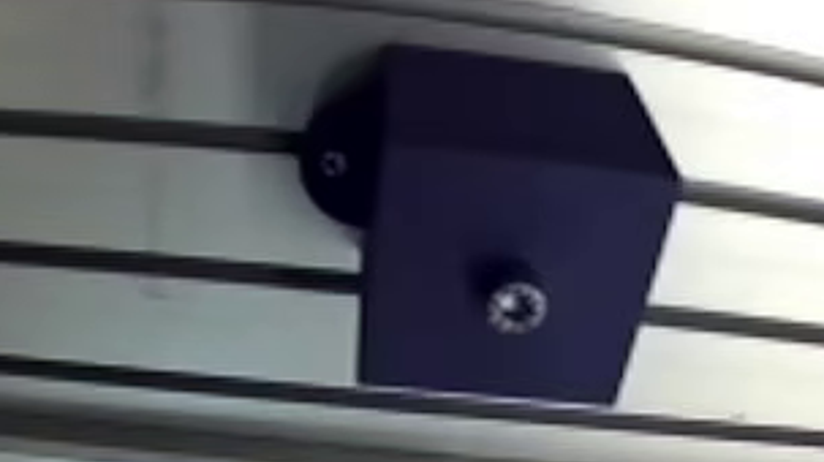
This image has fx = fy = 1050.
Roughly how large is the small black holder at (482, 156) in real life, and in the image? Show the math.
Physical size ≈ 9.7 cm
Edges: (470, 393), (499, 58)
Size in pixels = sqrt((499 - 470)^2 + (393 - 58)^2) = 336 px
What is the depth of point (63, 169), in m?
0.318
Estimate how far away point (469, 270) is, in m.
0.267
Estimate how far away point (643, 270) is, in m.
0.269
